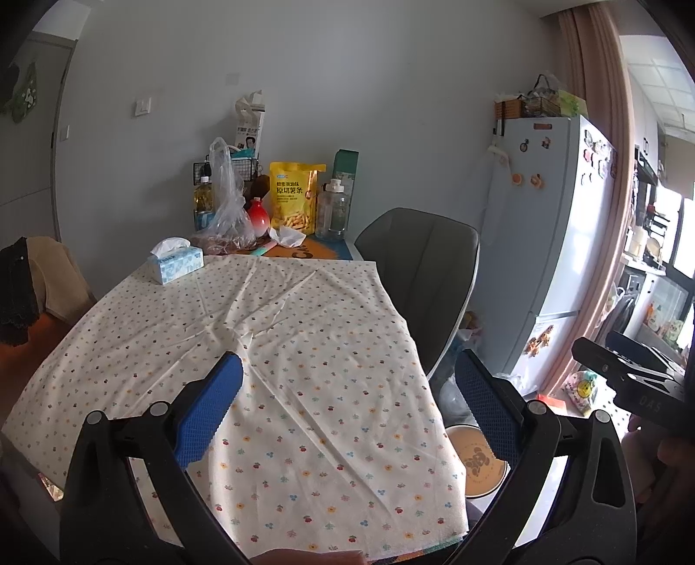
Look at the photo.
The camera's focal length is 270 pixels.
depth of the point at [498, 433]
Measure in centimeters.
6.8 cm
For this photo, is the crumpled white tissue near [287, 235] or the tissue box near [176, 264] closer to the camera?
the tissue box
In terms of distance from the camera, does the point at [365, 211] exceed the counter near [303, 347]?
yes
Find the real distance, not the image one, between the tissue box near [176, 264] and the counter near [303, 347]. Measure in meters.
0.407 m
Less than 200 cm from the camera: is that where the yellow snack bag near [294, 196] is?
yes
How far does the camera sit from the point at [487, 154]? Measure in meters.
1.135 m
